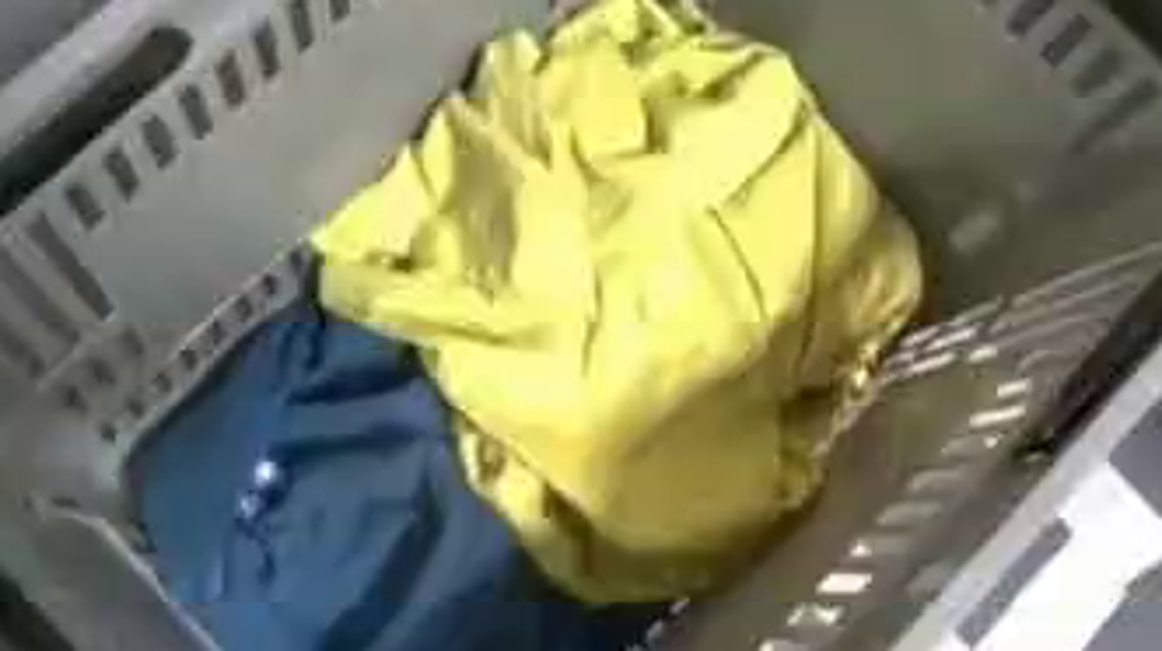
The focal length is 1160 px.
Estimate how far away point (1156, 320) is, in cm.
35.4
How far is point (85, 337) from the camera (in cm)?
42.3
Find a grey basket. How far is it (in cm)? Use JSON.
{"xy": [1104, 120], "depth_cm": 41.8}
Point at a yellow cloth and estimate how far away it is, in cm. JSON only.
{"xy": [628, 246], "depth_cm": 46.7}
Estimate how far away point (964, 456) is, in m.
0.379
